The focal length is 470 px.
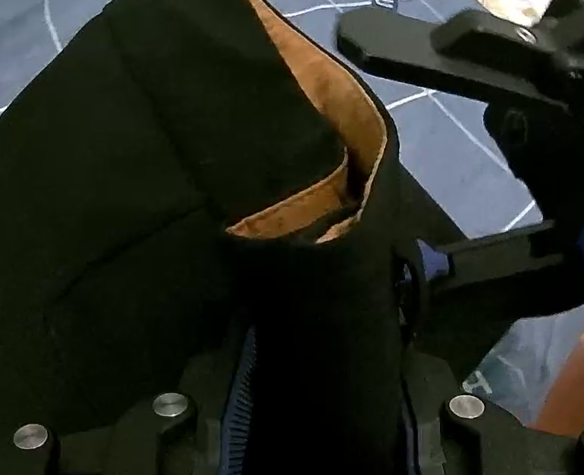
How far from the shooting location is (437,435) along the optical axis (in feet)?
0.253

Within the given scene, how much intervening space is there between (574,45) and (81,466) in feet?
0.409

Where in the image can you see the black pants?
(133, 228)

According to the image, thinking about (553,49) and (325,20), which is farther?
(325,20)

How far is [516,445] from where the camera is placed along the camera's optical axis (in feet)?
0.220

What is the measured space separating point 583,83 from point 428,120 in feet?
0.901

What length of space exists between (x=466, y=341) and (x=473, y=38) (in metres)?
0.195

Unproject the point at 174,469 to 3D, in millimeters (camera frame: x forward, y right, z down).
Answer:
(69, -20, 39)

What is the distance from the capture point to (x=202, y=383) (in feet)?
0.292

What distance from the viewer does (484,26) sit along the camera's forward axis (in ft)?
0.249

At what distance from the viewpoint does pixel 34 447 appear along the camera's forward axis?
0.225 ft

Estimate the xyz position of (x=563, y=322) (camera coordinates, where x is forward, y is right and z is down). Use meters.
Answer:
(0.279, 0.185, 0.062)

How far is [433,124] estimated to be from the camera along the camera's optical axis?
0.341m

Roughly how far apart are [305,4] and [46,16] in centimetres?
22.5

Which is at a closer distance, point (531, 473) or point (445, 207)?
point (531, 473)

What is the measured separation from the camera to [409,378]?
9.2 centimetres

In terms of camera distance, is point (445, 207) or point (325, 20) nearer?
point (445, 207)

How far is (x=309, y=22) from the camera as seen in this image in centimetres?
37.0
